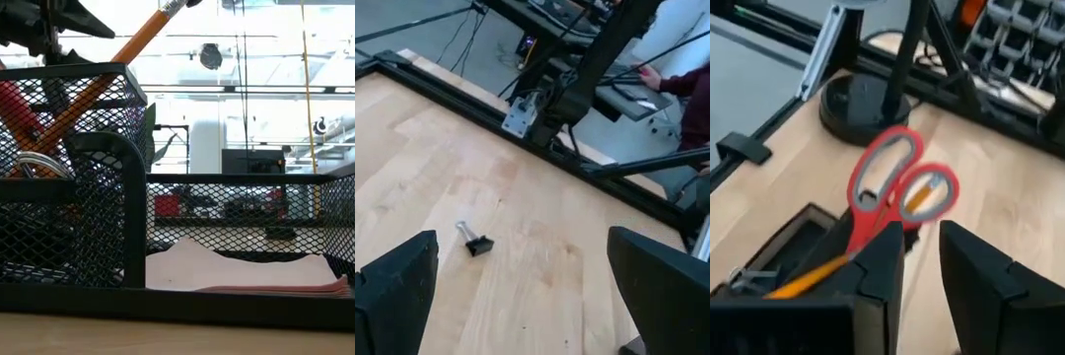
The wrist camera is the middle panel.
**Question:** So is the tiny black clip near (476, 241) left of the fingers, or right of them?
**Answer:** left

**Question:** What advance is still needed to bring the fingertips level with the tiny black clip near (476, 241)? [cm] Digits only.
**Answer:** 26.8

